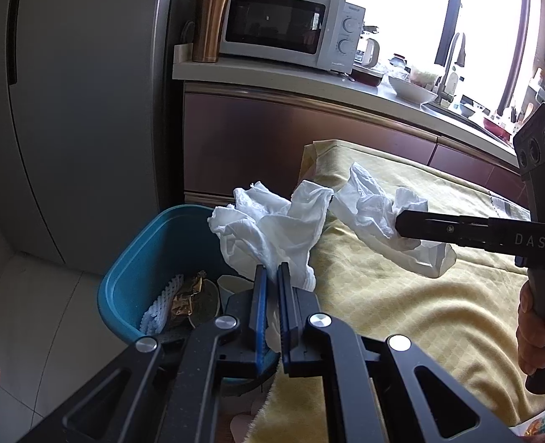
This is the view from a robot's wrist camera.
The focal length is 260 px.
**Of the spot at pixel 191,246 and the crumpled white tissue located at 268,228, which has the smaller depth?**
The crumpled white tissue located at 268,228.

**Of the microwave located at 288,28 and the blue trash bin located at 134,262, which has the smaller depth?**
The blue trash bin.

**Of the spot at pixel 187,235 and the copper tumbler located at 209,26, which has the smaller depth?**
The spot at pixel 187,235.

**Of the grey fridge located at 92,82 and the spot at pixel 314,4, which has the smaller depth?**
The grey fridge located at 92,82.

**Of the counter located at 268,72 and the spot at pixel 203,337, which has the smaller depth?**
The spot at pixel 203,337.

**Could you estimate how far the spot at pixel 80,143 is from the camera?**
498 mm.

